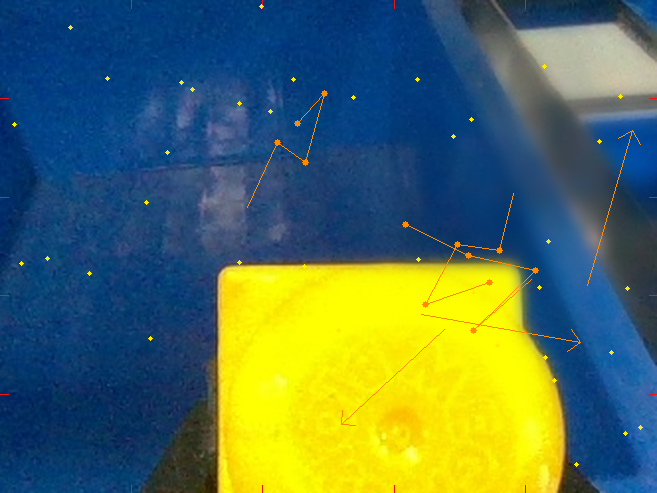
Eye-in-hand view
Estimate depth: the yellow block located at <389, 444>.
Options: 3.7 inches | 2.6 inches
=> 2.6 inches
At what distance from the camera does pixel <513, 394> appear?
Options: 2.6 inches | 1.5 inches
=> 2.6 inches
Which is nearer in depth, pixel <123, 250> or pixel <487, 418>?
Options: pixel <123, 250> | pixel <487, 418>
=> pixel <487, 418>
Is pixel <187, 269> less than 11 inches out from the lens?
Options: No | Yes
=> No
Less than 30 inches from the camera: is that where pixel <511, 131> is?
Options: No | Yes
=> Yes
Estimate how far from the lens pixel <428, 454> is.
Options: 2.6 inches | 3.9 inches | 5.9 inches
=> 2.6 inches
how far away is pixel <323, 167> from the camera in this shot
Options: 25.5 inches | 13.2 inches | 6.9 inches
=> 25.5 inches
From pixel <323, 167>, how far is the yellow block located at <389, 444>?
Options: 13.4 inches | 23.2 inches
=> 23.2 inches
